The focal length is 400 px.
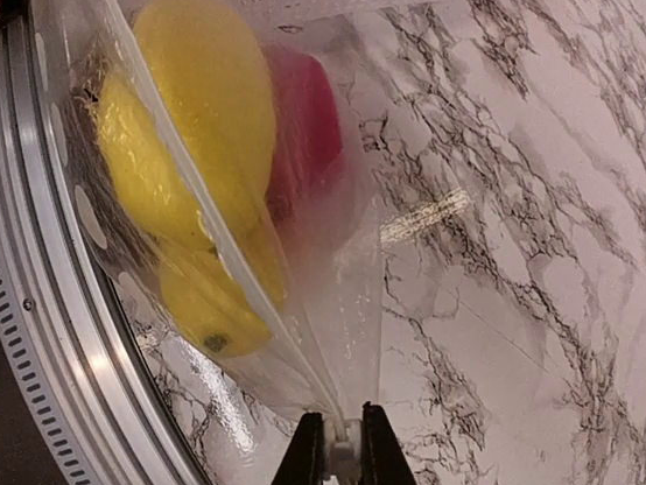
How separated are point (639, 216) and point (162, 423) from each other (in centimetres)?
47.2

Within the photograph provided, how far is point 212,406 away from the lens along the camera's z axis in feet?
0.931

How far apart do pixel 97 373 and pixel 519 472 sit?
1.217 ft

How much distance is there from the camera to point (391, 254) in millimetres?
298

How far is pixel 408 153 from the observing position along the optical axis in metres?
0.305

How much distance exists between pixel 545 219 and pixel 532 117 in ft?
0.303

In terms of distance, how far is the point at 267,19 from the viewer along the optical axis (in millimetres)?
288

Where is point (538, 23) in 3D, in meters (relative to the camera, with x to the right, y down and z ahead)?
(0.216, -0.217, 0.321)

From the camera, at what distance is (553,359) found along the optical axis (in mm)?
300

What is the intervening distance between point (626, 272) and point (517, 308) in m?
0.134

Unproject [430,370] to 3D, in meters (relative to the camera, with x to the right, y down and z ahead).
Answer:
(0.083, 0.099, 0.294)

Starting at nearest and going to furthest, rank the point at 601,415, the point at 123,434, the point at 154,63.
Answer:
the point at 154,63 < the point at 123,434 < the point at 601,415

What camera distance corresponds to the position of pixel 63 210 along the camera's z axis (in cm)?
29.0

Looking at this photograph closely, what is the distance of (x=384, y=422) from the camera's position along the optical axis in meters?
0.086

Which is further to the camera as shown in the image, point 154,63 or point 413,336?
point 413,336

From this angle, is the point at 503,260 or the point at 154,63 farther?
the point at 503,260

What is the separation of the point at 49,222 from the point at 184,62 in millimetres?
255

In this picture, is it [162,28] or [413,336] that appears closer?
[162,28]

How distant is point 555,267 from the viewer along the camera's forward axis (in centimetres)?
30.5

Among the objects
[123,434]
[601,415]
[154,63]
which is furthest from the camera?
[601,415]

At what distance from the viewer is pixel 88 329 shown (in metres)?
0.282

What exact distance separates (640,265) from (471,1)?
12.06 inches

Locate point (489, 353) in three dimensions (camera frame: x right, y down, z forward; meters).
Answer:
(0.133, 0.091, 0.297)
